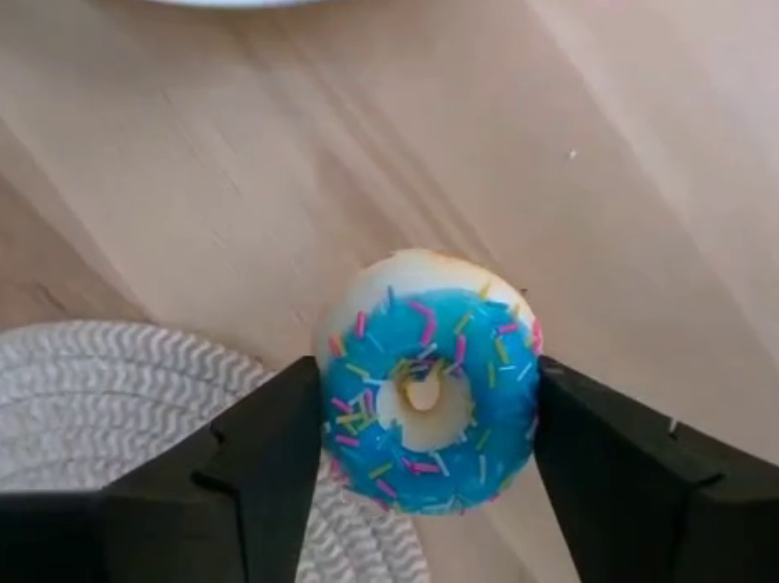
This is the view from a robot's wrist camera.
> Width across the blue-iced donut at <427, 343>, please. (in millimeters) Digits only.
38
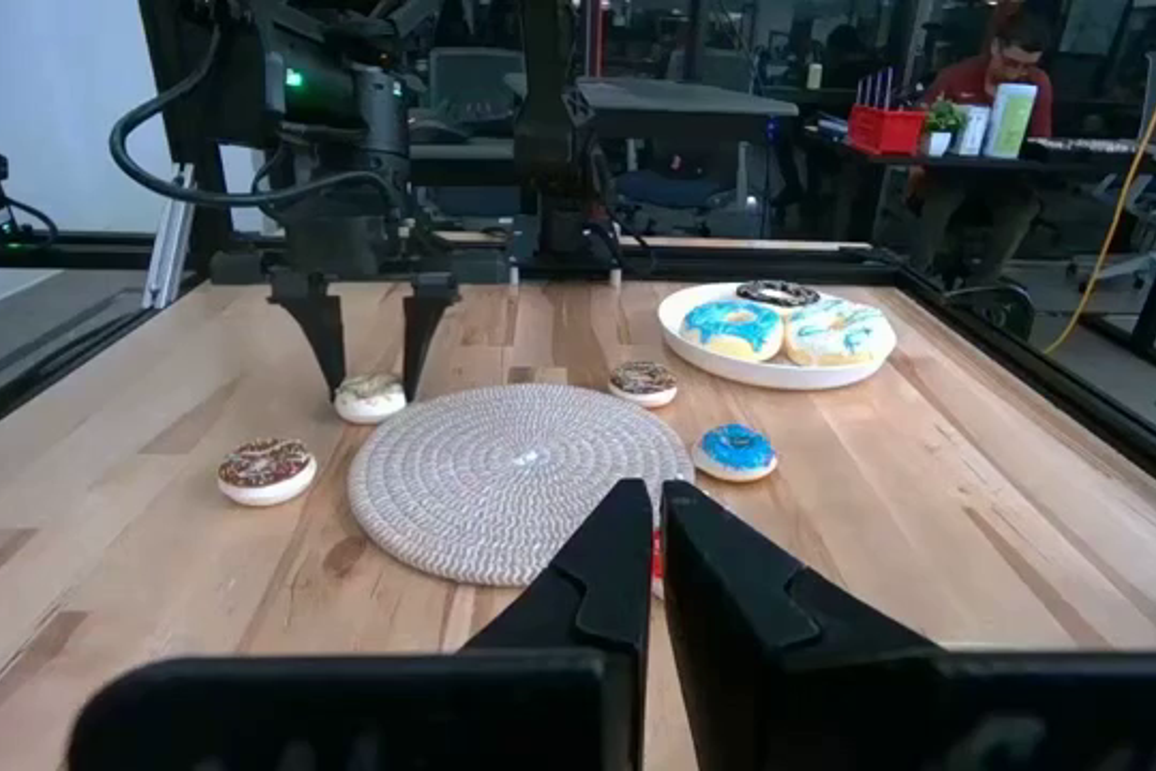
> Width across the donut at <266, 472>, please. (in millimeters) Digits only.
51
